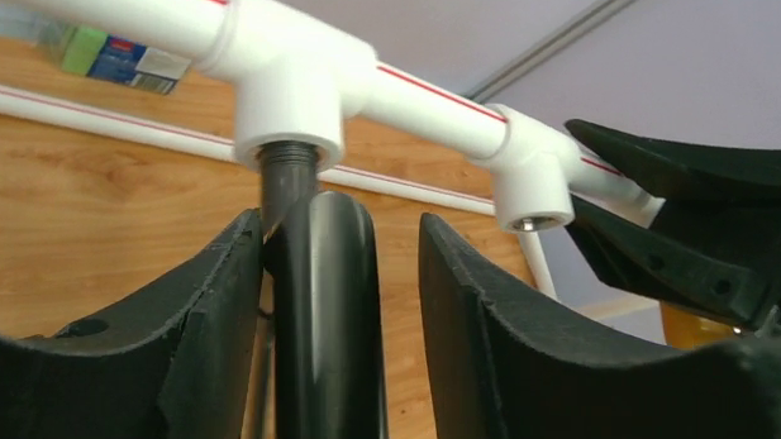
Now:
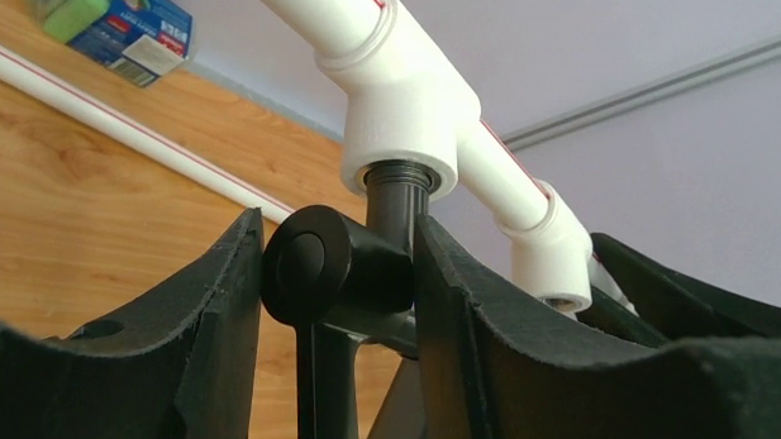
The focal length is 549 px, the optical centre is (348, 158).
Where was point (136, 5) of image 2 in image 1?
hidden
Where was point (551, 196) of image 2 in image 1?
[507, 119]
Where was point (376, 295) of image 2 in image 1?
moved
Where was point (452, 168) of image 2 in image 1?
[338, 132]
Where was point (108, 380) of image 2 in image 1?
on the gripper
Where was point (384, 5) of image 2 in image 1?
[227, 1]
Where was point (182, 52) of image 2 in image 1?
hidden
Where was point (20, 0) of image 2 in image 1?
[34, 50]
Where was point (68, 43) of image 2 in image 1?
[88, 75]
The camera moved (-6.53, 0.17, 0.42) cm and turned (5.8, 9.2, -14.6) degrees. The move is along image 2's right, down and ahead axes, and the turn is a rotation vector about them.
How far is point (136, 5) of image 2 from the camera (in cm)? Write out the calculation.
Same point in image 1: hidden, so can't triangulate
Depth by eye ≈ 52.8 cm
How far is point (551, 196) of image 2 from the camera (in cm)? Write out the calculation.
Same point in image 1: (507, 119)
Lens distortion: small
With the camera's turn undone = (507, 119) rotated by (-5.8, -9.2, 14.6) degrees = (413, 204)
Disparity in x = 413 − 551 = -138 px
Pixels from centre = 413 − 348 = 65 px
Depth = (focal length × move right − pixels from centre × move ahead) / disparity = (549 × (-6.53) − 65 × 0.42) / (-138) = (-3584.97 − 27.3) / (-138) = -3612.27 / (-138) = 26.2 cm
